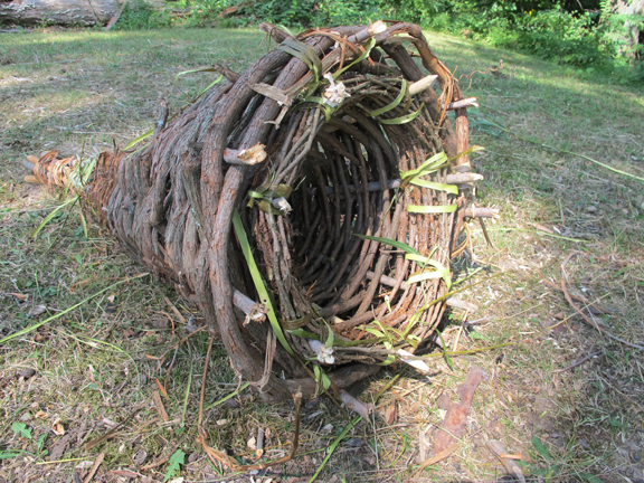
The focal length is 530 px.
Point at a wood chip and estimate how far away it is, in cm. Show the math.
Location: (437, 457)
Opposite edges: (412, 476), (457, 444)
Size in pixels = √((457 − 412)² + (476 − 444)²) = 55 px
Physical size ≈ 6.8 cm
Distance from the camera = focal length × physical size ÷ size in pixels = 530 × 6.8 ÷ 55 = 65.5 cm
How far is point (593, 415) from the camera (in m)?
0.69
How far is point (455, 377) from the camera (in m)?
0.73
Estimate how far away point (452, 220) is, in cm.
74.4
